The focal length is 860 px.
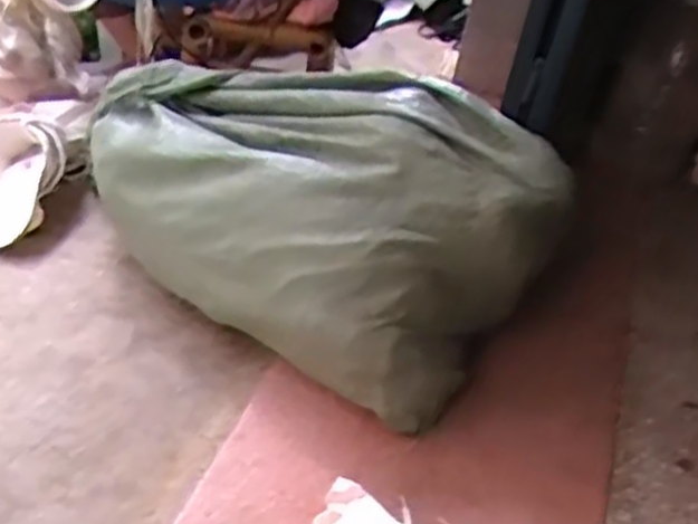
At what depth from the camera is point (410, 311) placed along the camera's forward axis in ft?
3.749

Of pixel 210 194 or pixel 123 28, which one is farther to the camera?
pixel 123 28

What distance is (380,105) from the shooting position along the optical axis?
4.047ft

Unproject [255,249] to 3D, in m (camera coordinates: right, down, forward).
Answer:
(-0.128, -0.017, 1.192)

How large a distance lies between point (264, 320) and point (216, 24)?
75.4 cm

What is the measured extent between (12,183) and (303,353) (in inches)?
26.73

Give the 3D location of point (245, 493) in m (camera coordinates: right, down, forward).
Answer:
(-0.131, 0.293, 1.103)

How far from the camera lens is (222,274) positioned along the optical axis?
120.2 centimetres

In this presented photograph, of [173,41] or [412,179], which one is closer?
[412,179]

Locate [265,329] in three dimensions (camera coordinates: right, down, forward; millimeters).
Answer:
(-117, 94, 1217)

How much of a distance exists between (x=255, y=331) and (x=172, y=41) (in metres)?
0.751

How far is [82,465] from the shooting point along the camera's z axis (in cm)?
112.1

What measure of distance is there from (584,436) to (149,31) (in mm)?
1104

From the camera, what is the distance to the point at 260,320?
120.2 centimetres

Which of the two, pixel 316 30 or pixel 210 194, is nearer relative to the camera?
pixel 210 194

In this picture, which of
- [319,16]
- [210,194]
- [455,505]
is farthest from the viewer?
[319,16]

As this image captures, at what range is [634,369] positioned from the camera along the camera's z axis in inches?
54.48

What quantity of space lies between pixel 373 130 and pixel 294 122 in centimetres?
15.0

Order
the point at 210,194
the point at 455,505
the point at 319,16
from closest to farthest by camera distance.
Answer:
the point at 455,505
the point at 210,194
the point at 319,16

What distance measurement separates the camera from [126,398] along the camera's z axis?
47.42 inches

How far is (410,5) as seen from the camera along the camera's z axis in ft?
8.122

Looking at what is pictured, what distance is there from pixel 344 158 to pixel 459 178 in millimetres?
162

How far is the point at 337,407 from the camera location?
4.022 ft
